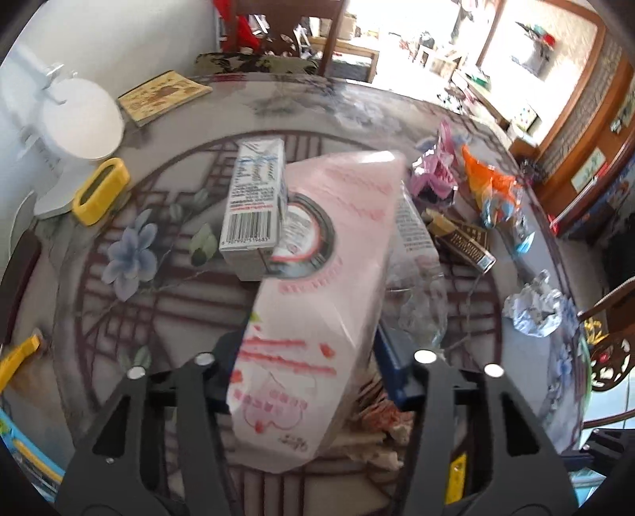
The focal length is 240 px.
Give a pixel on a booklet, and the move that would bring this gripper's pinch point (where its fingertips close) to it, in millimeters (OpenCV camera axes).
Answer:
(162, 95), offset (-300, -338, 207)

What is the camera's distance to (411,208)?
175mm

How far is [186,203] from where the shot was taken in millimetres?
222

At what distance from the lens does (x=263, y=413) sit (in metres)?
0.063

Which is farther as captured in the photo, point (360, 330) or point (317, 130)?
point (317, 130)

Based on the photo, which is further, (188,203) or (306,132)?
(306,132)

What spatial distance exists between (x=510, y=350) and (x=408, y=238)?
179 millimetres

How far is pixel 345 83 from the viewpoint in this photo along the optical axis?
0.420 meters

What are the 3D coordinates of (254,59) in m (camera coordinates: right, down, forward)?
(-0.167, -0.519, 0.504)

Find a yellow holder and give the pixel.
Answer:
(101, 190)

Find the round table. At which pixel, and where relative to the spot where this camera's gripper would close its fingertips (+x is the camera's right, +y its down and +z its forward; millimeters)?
(166,301), offset (-122, 8, 40)

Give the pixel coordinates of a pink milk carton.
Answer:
(317, 301)

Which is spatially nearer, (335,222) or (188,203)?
(335,222)

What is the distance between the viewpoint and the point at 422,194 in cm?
22.0

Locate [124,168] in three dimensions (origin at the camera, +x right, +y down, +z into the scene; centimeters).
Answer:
(-23.1, -9.7, 21.5)

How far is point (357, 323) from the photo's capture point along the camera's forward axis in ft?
0.255

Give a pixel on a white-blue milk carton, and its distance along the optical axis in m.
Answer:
(254,206), 0.161 m

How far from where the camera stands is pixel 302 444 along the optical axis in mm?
60

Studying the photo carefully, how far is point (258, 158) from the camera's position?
18.4cm

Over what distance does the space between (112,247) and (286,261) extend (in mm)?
220

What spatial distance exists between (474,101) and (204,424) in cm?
352.8

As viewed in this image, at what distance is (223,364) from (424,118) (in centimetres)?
48.5
